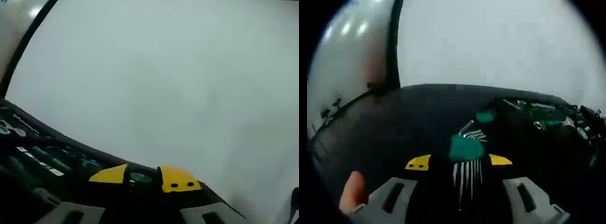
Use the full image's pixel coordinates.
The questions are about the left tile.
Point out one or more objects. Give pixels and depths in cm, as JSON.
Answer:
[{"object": "white wall", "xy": [191, 66], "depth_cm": 68.1}]

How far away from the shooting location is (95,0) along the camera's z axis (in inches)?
30.89

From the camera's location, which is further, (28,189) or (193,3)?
(193,3)

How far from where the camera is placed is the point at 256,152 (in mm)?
599

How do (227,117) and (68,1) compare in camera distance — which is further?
(68,1)

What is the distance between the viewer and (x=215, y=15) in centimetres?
72.5

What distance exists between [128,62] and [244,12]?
0.83 meters

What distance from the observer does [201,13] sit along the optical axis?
0.73m

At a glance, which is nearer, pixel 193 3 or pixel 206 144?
pixel 206 144

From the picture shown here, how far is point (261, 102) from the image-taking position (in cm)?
63.2

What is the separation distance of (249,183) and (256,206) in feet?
0.56

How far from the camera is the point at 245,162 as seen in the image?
597 millimetres

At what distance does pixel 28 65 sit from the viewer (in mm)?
733

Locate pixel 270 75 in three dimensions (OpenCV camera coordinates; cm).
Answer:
(66.8, -17.8, 65.0)

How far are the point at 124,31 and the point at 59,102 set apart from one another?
1.618 feet

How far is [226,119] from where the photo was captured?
636mm

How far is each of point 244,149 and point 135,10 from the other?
92.3cm

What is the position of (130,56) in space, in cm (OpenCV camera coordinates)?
(-9.1, -25.9, 70.3)
